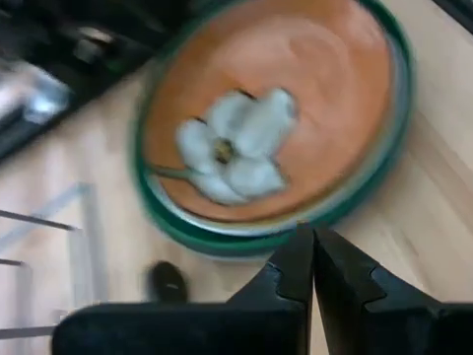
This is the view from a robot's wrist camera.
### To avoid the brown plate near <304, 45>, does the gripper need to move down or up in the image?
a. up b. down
b

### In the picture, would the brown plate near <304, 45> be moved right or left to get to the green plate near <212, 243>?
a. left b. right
a

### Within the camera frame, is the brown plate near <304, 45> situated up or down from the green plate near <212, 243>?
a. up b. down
a

